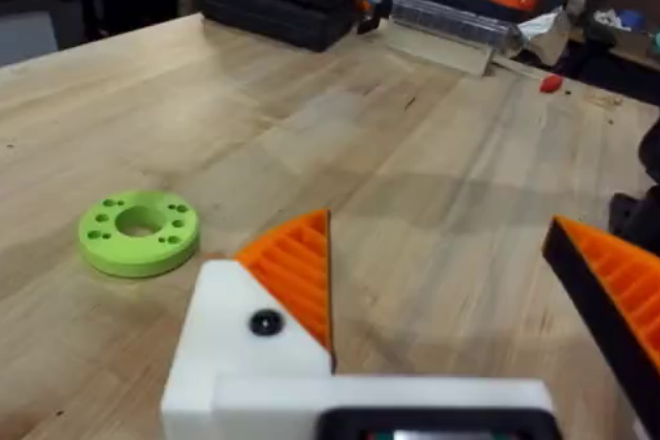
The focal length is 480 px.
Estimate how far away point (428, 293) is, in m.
0.389
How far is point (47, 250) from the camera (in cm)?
36.1
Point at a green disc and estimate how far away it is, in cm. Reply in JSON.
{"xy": [138, 228], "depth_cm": 39.0}
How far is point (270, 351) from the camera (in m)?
0.124
